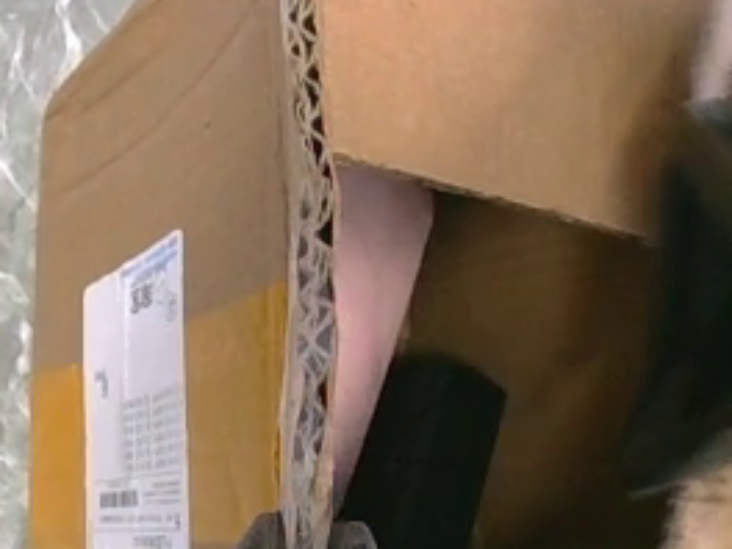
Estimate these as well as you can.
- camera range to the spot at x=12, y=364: 0.375 m
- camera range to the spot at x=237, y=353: 0.186 m
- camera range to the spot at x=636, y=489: 0.225 m
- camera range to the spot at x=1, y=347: 0.375 m
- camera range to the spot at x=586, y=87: 0.234 m
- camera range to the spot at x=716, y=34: 0.245 m
